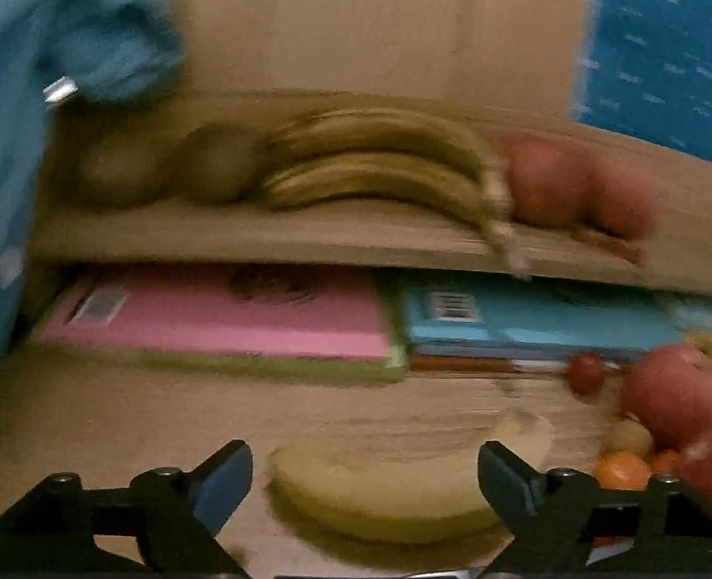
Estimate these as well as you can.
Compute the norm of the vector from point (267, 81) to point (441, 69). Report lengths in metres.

0.127 metres

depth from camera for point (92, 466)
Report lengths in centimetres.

18.4 centimetres

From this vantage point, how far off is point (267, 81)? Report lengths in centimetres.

32.6 centimetres

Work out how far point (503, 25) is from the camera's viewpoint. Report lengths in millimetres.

300 millimetres

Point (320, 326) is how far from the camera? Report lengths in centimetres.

27.0 centimetres

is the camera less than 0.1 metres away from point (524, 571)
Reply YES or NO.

YES

